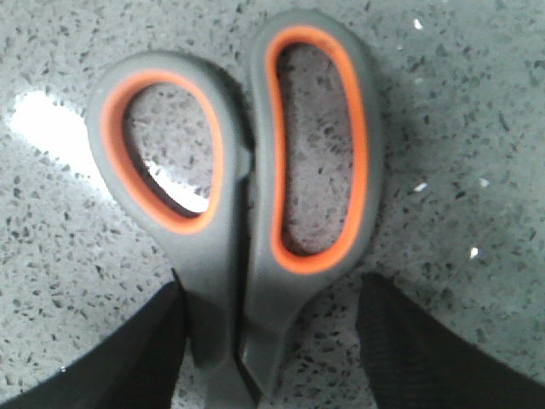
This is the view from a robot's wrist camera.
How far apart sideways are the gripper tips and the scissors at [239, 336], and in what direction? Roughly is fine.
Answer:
Left by 0.01 metres
